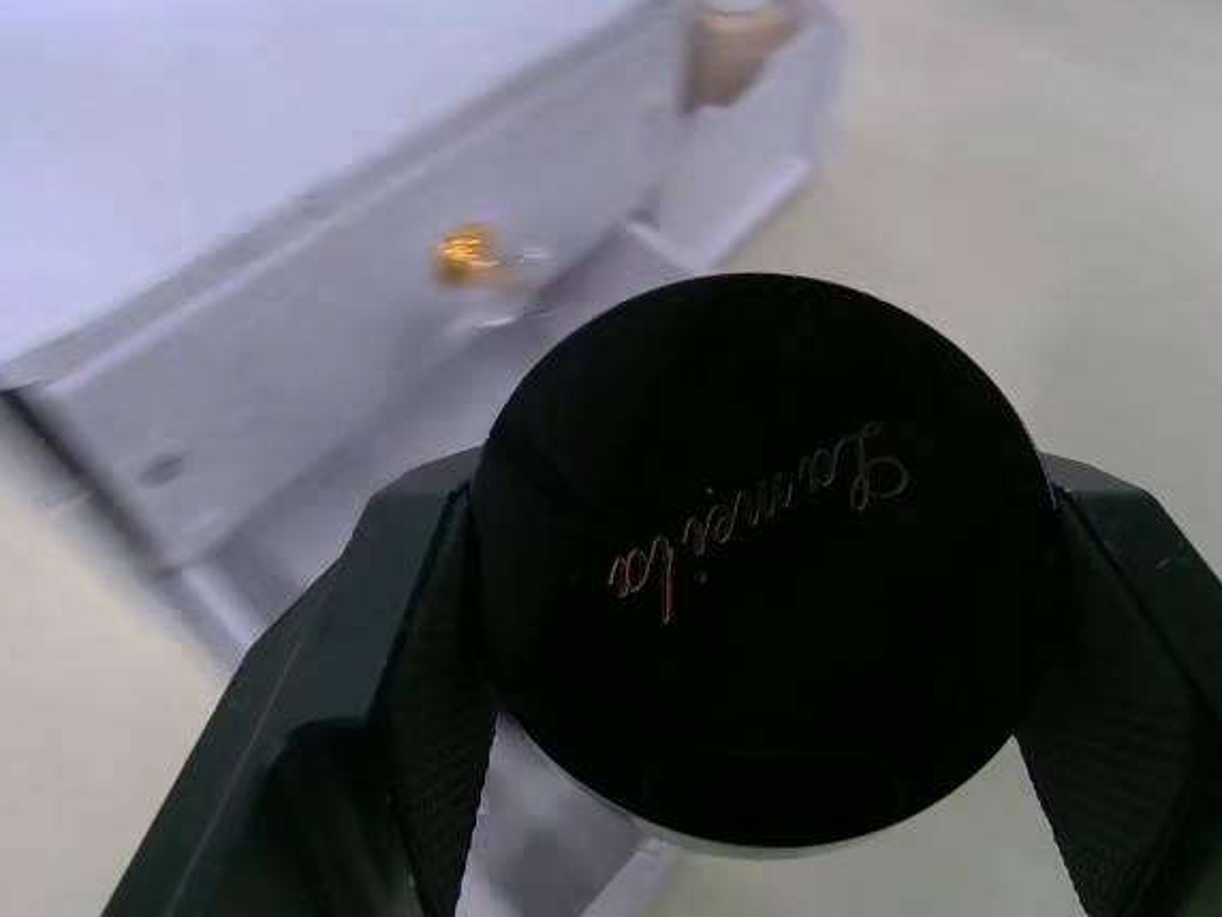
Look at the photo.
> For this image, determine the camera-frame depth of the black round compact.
Estimated at 0.073 meters.
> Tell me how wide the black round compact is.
Around 0.050 meters, I'd say.
